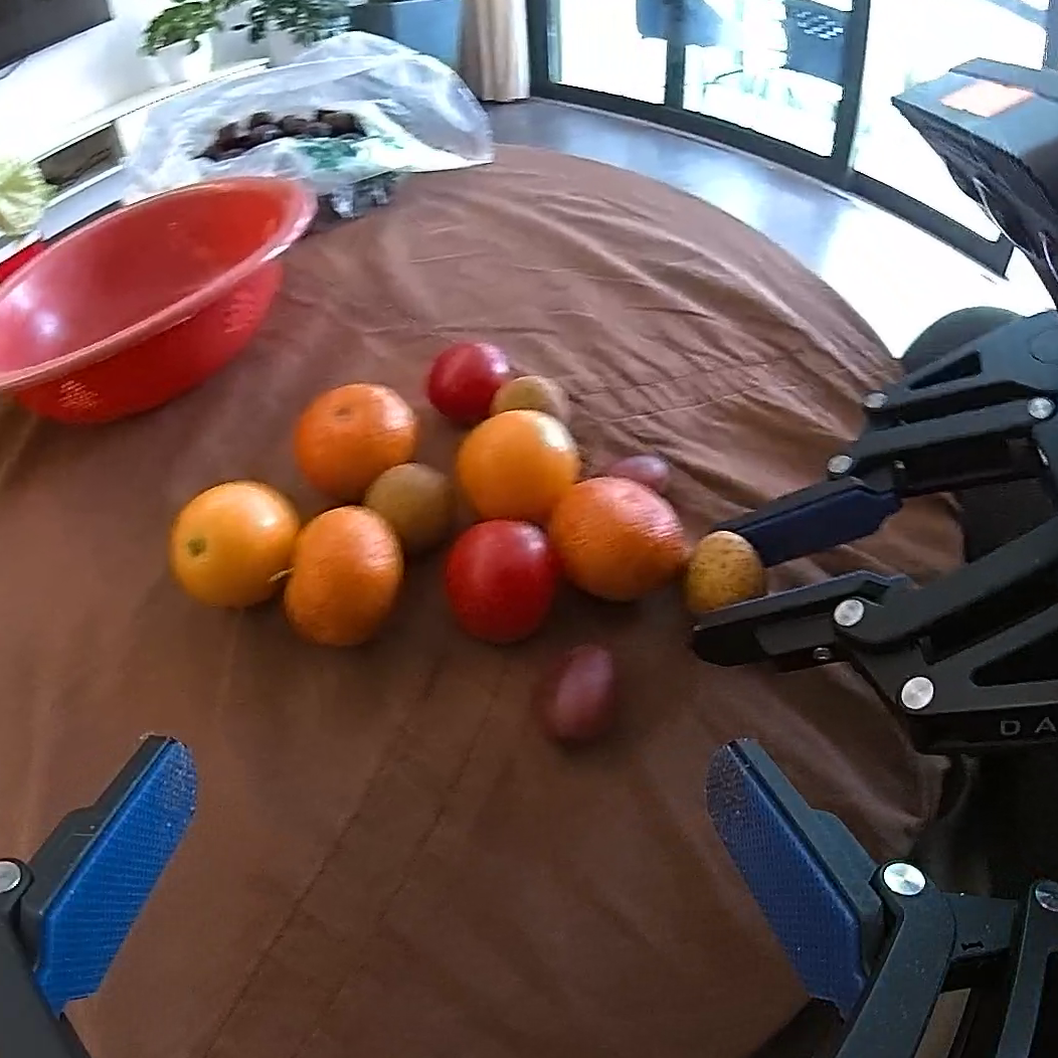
Would a small pan to the right move the red bowl at [137, 307] closer to the edge of the picture?
yes
Would rotating the camera to the right push the red bowl at [137, 307] further from the centre of view?
yes
Splitting the image with a vertical line between the small dark red fruit at [500, 574] and the yellow fruit at [723, 570], is the yellow fruit at [723, 570] in the left or right part?
right
